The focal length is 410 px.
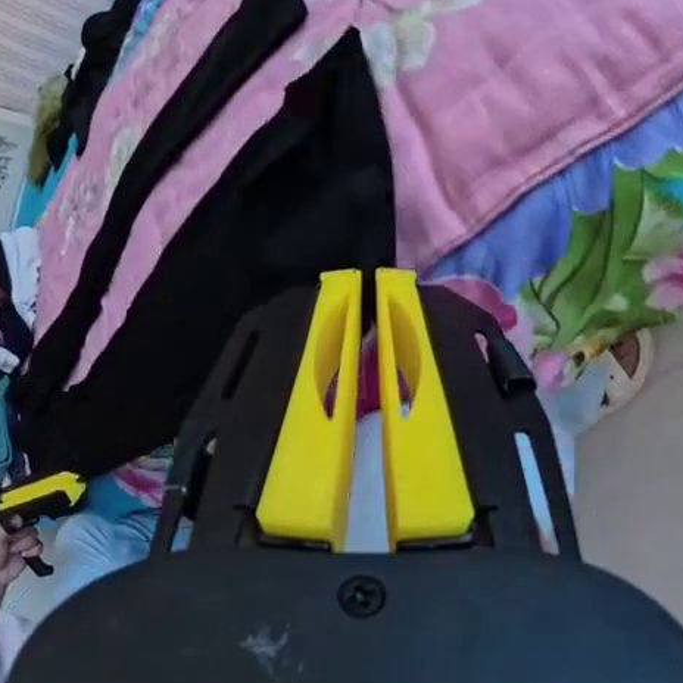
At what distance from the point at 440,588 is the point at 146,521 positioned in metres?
0.760

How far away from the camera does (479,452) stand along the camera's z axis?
0.234ft

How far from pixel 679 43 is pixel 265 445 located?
0.201 metres

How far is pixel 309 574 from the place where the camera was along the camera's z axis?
52 millimetres

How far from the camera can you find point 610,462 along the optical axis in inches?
22.16

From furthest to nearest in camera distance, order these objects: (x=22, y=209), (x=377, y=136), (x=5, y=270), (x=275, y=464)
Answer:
(x=22, y=209) > (x=5, y=270) > (x=377, y=136) > (x=275, y=464)

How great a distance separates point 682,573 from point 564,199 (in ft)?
2.273

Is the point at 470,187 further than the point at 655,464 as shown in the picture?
No

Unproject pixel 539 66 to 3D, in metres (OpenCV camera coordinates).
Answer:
(0.086, -0.116, 0.139)

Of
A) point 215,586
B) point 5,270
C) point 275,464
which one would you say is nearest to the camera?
point 215,586

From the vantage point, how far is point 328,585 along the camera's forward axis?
0.051 metres

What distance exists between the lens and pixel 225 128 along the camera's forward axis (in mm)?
317

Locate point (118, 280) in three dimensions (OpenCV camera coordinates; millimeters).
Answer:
(-268, -65, 452)

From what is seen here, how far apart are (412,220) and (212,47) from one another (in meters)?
0.331

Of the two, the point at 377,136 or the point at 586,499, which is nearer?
the point at 377,136

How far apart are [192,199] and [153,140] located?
0.454 ft

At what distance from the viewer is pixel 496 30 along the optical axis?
0.151 meters

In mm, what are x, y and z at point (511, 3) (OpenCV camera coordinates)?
(83, -162, 145)

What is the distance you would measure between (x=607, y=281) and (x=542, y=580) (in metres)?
0.167

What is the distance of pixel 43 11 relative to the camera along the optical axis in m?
1.161

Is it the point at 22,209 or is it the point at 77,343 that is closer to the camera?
the point at 77,343

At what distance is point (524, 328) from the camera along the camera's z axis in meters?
0.198

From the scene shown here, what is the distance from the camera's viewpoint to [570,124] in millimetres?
138
